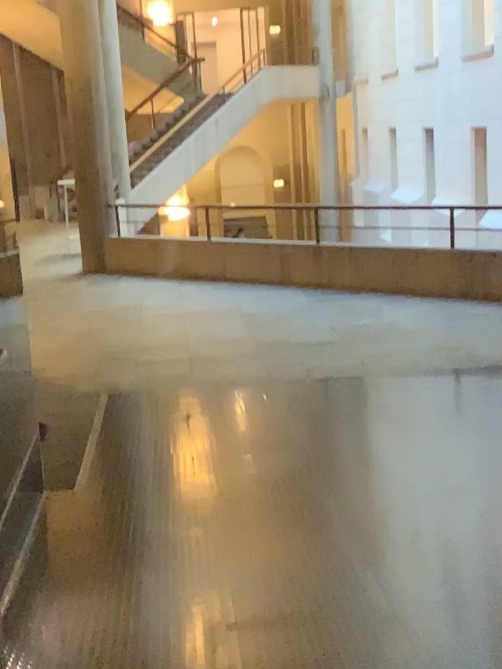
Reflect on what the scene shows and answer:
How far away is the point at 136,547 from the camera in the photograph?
14.6 ft

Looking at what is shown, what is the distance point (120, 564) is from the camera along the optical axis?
4292mm

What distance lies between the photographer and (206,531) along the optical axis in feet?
15.1

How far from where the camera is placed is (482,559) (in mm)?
4132

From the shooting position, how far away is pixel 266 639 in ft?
11.8
